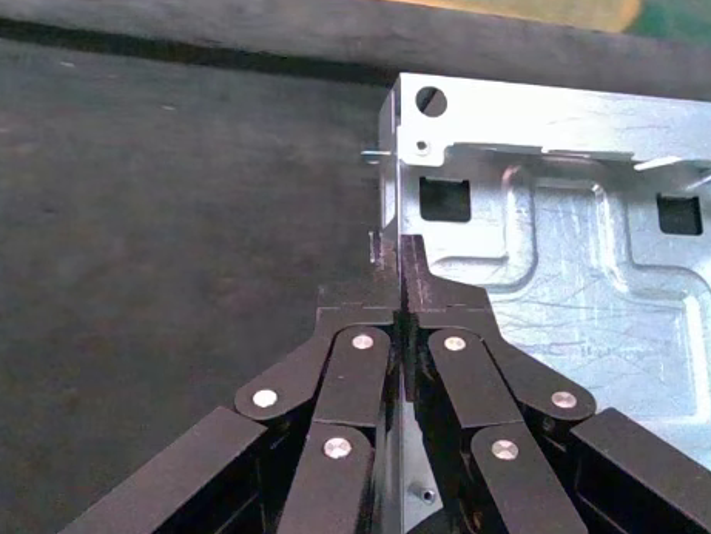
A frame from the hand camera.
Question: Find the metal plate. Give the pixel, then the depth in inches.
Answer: [622, 284], 6.8 inches

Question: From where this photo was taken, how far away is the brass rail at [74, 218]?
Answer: Brass rail not found.

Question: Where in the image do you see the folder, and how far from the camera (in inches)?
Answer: Folder not visible.

